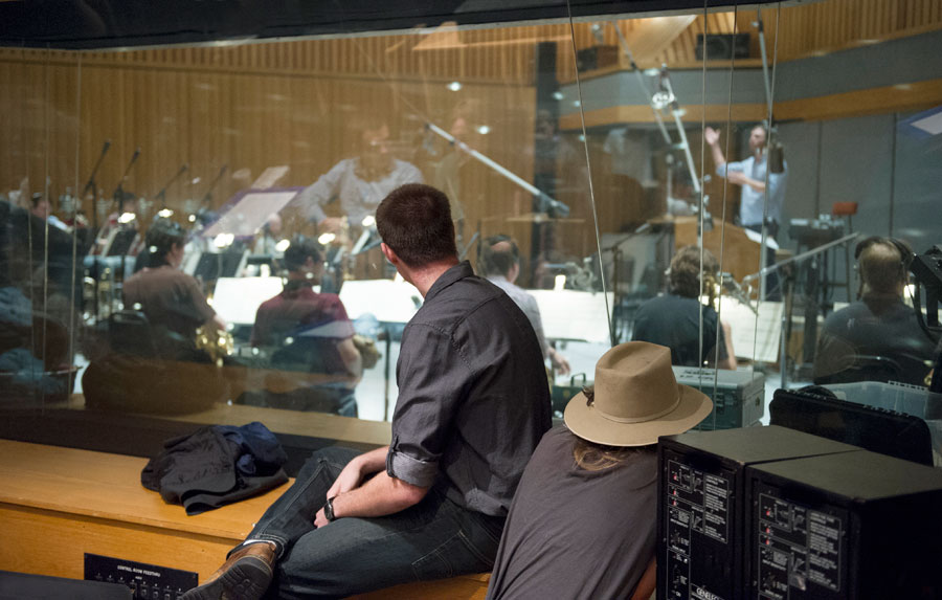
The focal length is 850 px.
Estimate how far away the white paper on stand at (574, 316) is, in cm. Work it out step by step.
Opposite edges: (527, 291), (612, 298)
Real size ≈ 37.8 cm
Size in the image = √((612 - 527)² + (298 - 291)²) = 85 px
Distance = focal length × real size / size in the image = 850 × 37.8 / 85 = 378.0 cm
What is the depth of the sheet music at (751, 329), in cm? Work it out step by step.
Opposite edges: (753, 300), (753, 361)
Real size ≈ 22.6 cm
Size in the image = 361 - 300 = 61 px
Distance = focal length × real size / size in the image = 850 × 22.6 / 61 = 314.9 cm
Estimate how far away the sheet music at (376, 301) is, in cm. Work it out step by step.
Opposite edges: (339, 294), (422, 301)
Real size ≈ 39.4 cm
Size in the image = √((422 - 339)² + (301 - 294)²) = 83 px
Distance = focal length × real size / size in the image = 850 × 39.4 / 83 = 403.5 cm
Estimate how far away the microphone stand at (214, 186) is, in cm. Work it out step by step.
Opposite edges: (226, 164), (202, 205)
Real size ≈ 22.7 cm
Size in the image = √((226 - 202)² + (205 - 164)²) = 48 px
Distance = focal length × real size / size in the image = 850 × 22.7 / 48 = 402.0 cm
